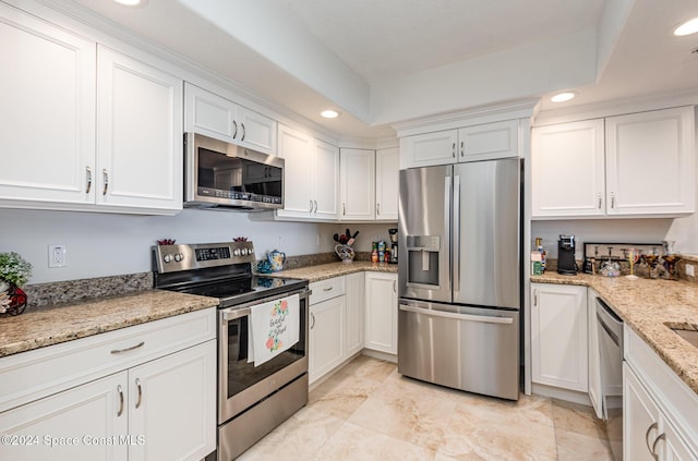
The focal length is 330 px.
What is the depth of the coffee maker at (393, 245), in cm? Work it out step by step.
Edges: (393, 227), (393, 263)
True size: about 37.9 cm
Size in the image = 263 - 227 = 36 px
Depth = focal length * true size / size in the image = 330 * 37.9 / 36 = 347.4 cm
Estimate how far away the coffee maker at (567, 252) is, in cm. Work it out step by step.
Edges: (567, 235), (567, 274)
True size: about 31.3 cm
Size in the image = 274 - 235 = 39 px
Depth = focal length * true size / size in the image = 330 * 31.3 / 39 = 264.8 cm
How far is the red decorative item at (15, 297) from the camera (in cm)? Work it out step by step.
Edges: (13, 283), (13, 315)
True size: about 13.2 cm
Size in the image = 315 - 283 = 32 px
Depth = focal length * true size / size in the image = 330 * 13.2 / 32 = 136.1 cm
